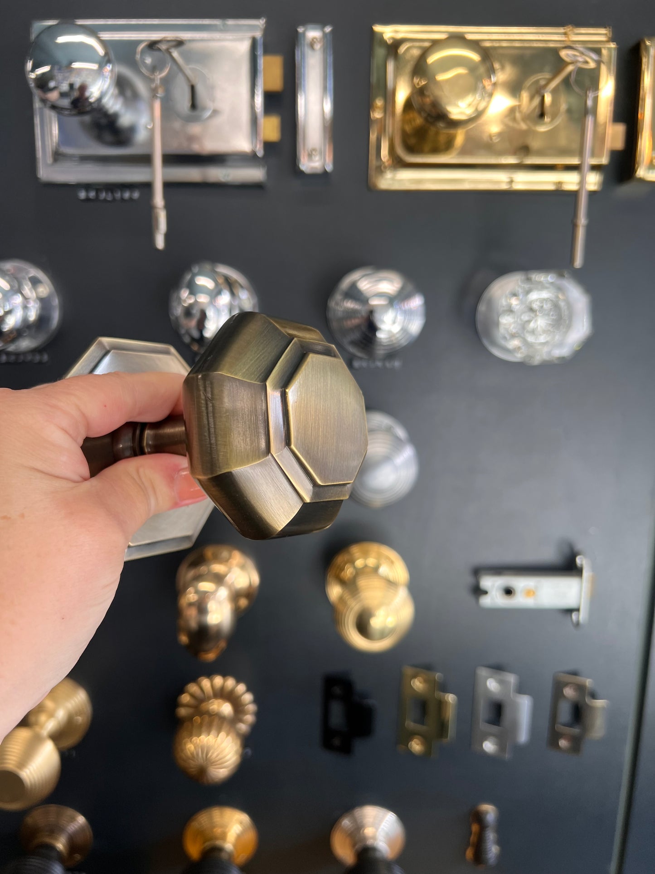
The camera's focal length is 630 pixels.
1. For a two-finger grasp, how wide is the chrome strike plate near column 313, row 98?
2.2 cm
2. What's the camera depth reading for the chrome strike plate near column 313, row 98?
40.4 cm
